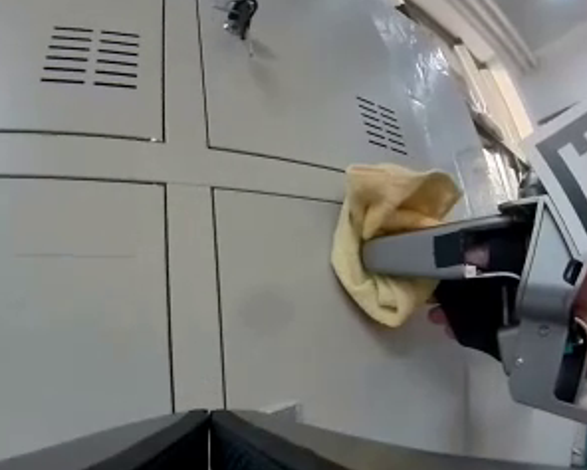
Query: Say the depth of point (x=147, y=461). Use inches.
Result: about 2.3 in
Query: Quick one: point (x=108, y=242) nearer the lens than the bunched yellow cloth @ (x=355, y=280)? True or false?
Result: true
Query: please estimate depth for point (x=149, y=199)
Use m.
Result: about 0.162 m
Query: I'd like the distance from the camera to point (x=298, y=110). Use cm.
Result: about 26.1 cm
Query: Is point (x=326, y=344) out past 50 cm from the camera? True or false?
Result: false
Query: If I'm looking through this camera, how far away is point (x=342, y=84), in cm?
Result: about 31.6 cm
